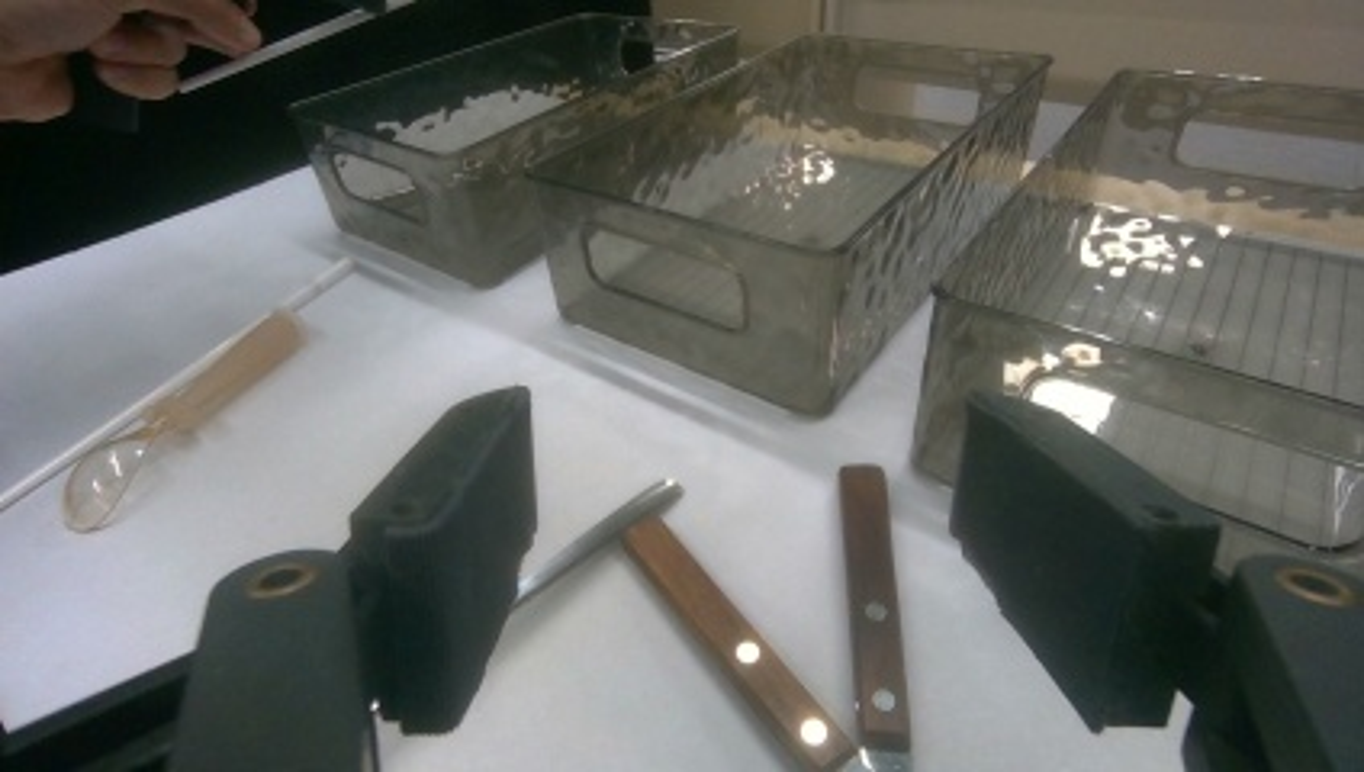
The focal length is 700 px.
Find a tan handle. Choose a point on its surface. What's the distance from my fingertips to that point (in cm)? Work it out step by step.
Where the fingertips would meet: at (736, 427), depth: about 11.2 cm
Tan handle: at (271, 339), depth: about 33.7 cm
Forward = object depth - fingertip depth = 33.7 - 11.2 = 22.5 cm
Right of the fingertips: about -20.7 cm
Down from the fingertips: about -2.9 cm
Straight-line distance = sqrt(forward^2 + right^2 + down^2) = sqrt(22.5^2 + (-20.7)^2 + (-2.9)^2) = 30.7 cm
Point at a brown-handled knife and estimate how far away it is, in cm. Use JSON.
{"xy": [870, 554], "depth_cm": 22.0}
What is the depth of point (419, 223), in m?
0.378
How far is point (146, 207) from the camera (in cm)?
57.9
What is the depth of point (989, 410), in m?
0.089
